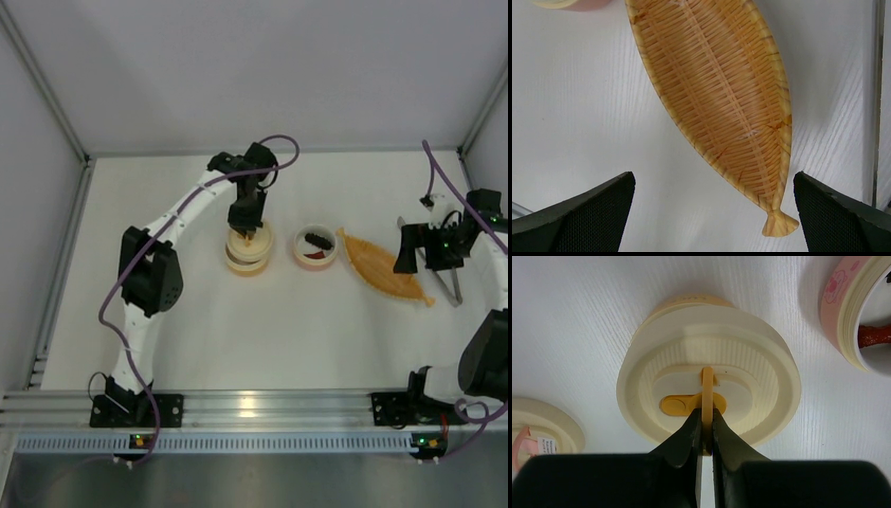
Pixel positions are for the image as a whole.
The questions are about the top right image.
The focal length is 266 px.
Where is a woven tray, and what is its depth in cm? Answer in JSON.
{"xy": [705, 78], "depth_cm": 23.9}
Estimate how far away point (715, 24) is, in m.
0.22
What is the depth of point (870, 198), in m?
0.24
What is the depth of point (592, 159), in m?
0.32
